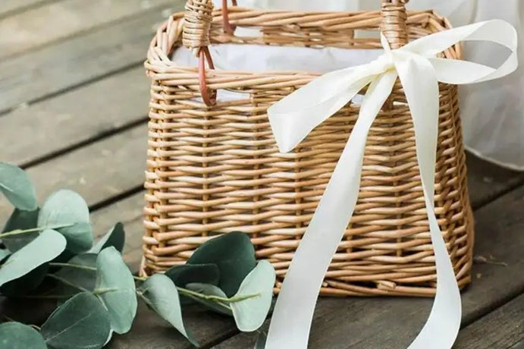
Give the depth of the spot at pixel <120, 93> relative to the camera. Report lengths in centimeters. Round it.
about 129 cm
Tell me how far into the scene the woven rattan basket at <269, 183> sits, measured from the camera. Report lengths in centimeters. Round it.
about 99 cm
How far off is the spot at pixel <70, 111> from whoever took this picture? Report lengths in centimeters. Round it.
about 126 cm
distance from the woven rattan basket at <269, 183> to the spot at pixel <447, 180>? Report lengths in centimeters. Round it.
about 12 cm
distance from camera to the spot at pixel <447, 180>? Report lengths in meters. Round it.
about 1.01 m
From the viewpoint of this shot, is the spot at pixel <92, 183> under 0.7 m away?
no
